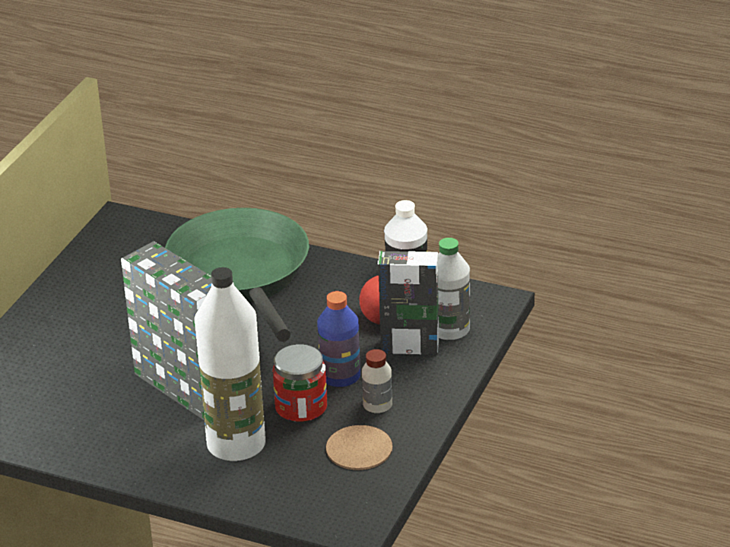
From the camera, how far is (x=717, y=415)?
473.2cm

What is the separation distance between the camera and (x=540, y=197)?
5457mm

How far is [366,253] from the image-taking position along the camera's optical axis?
207.85 inches

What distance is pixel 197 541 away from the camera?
445.5 cm

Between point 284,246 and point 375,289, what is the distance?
0.278m

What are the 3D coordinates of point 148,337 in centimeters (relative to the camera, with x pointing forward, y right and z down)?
(330.9, -33.1, 9.8)

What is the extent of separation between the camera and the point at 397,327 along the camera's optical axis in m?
3.384

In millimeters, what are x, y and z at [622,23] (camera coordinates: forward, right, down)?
(6173, 734, -715)

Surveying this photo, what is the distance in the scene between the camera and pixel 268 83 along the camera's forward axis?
5.962m

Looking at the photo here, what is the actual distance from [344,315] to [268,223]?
1.420ft

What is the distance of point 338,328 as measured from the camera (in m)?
3.291

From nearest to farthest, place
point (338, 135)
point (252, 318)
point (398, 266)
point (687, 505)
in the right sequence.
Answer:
point (252, 318), point (398, 266), point (687, 505), point (338, 135)

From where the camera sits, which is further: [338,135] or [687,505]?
[338,135]

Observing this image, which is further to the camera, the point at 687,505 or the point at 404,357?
the point at 687,505

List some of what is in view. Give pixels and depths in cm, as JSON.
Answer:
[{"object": "bottle", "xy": [339, 341], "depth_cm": 330.0}]

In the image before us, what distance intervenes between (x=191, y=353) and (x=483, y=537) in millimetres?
1370

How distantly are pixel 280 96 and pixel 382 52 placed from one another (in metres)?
0.355

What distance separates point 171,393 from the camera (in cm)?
333.2
